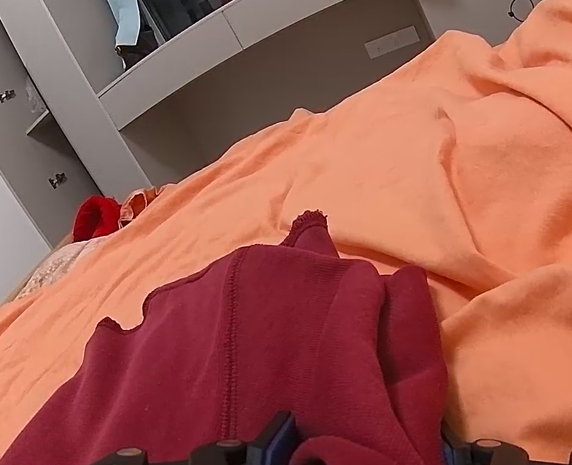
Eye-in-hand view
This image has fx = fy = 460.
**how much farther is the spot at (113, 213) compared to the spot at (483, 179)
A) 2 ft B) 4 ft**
B) 4 ft

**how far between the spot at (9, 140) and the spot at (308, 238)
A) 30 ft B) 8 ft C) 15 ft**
B) 8 ft

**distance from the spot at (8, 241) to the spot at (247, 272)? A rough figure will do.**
7 ft

